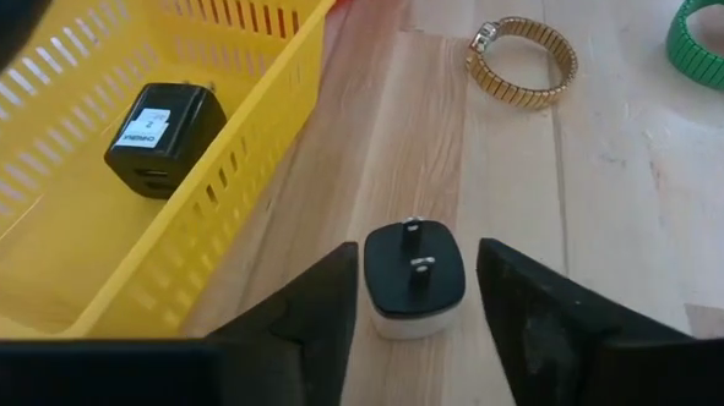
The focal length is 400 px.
> Listing the gold watch and the black charger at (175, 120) by position from left to right, someone accidentally reversed the order. Which ended up first, the black charger or the gold watch?
The gold watch.
> If you stood in front of the camera, facing it, which way, left or right, would you turn your head to look straight at the gold watch?
Left.
